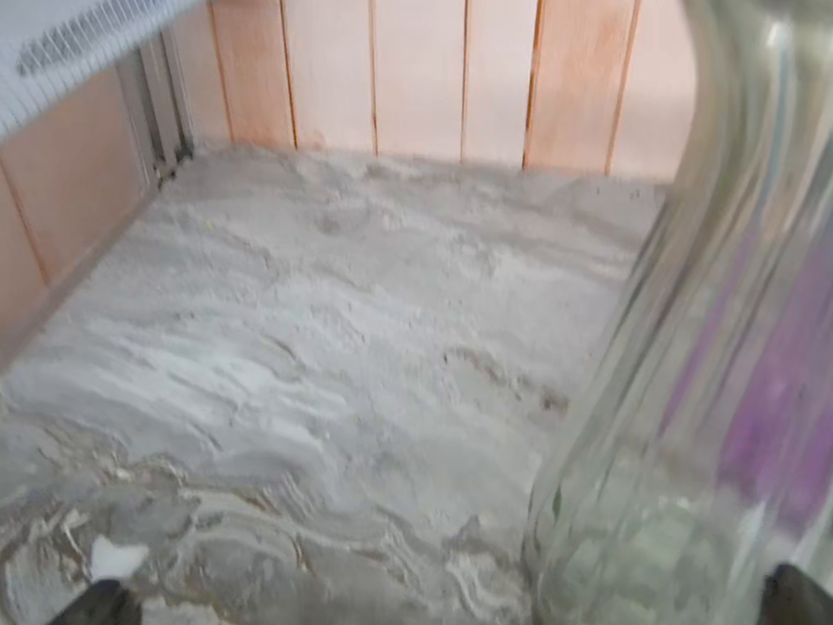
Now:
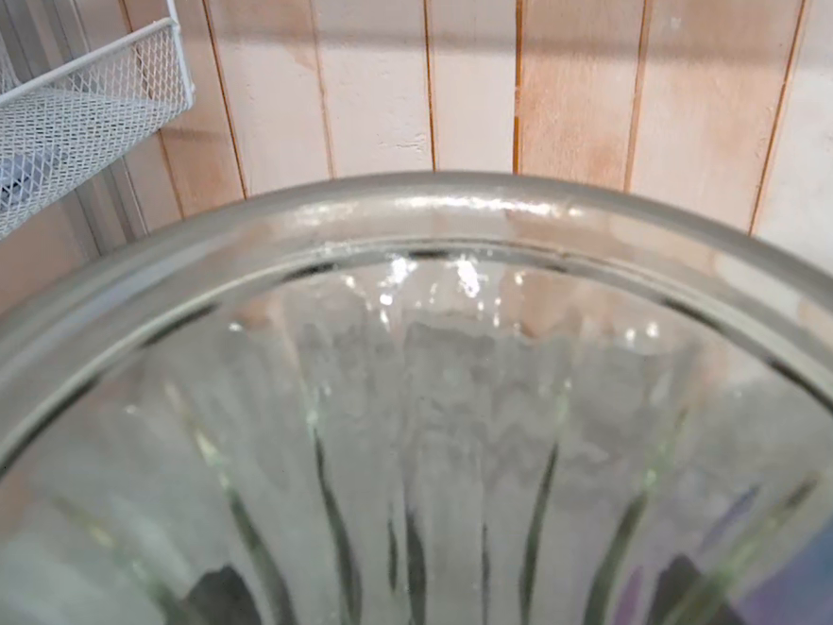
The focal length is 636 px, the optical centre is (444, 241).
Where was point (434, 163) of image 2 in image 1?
[466, 29]
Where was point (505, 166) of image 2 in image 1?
[528, 34]
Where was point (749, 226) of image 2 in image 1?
hidden
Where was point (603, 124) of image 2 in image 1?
out of view
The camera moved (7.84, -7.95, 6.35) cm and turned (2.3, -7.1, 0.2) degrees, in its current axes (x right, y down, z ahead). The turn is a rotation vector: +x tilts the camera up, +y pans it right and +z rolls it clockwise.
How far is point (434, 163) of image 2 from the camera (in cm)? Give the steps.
In image 1: (466, 29)
Lens distortion: small, but non-square pixels can throw off triangulation
Depth by eye ≈ 39.8 cm
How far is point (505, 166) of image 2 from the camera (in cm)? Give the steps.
In image 1: (528, 34)
Lens distortion: small, but non-square pixels can throw off triangulation
Depth by eye ≈ 38.7 cm
